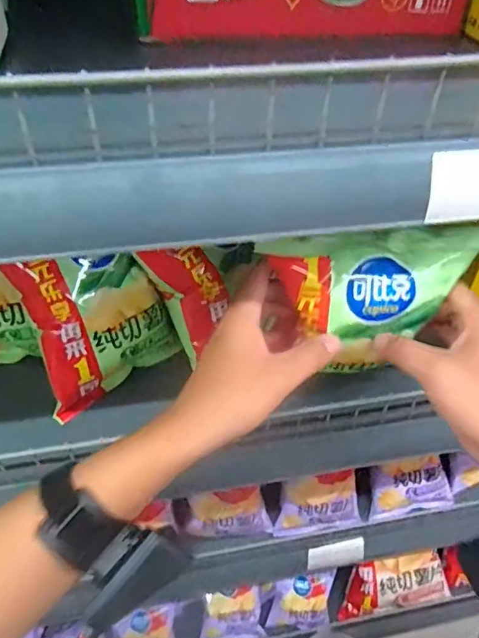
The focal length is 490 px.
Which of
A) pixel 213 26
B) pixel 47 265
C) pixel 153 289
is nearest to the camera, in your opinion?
pixel 213 26

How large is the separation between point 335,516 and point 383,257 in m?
0.46

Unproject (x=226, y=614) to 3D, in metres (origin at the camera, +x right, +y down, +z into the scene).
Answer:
(-0.022, 0.514, 0.849)

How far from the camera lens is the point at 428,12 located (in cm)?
40.5

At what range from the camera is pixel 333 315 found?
0.35m

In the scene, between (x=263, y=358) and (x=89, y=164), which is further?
(x=263, y=358)

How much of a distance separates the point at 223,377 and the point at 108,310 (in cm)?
19.4

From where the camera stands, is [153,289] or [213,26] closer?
[213,26]

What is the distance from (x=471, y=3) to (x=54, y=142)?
366mm

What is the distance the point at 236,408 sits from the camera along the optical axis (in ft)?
1.03

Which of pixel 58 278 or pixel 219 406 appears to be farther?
pixel 58 278

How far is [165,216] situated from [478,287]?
0.43m

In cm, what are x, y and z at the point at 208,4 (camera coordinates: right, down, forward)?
(-2.4, -24.1, 37.7)

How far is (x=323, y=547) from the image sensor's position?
0.70 metres

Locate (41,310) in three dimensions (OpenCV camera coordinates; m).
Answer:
(-0.179, -0.008, 0.447)

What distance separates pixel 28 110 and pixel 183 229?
0.10 meters

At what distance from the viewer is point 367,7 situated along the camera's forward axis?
15.53 inches

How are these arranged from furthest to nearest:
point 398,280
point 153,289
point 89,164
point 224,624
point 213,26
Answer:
point 224,624 > point 153,289 > point 213,26 > point 398,280 > point 89,164

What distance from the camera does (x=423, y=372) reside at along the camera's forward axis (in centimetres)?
33.8

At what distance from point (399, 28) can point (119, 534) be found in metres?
0.44

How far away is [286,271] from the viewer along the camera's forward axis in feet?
1.14

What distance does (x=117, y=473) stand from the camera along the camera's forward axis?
0.995ft

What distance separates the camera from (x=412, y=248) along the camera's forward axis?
348 millimetres
